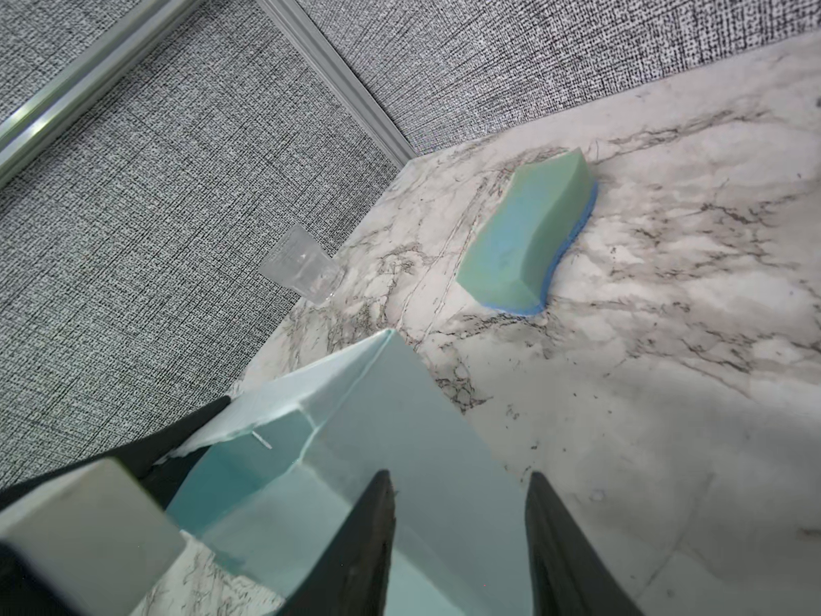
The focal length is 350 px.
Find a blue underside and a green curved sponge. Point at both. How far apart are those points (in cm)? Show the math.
Blue underside: pixel (589, 208), depth ≈ 23.6 cm
Green curved sponge: pixel (534, 225), depth ≈ 21.8 cm
Difference across the image ≈ 4.4 cm
Depth difference = 23.6 - 21.8 = 1.8 cm
Total distance = √(difference across the image² + depth difference²) = √(4.4² + 1.8²) = 4.8 cm
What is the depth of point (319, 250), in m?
0.50
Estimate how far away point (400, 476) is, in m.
0.10
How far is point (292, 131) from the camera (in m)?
0.63
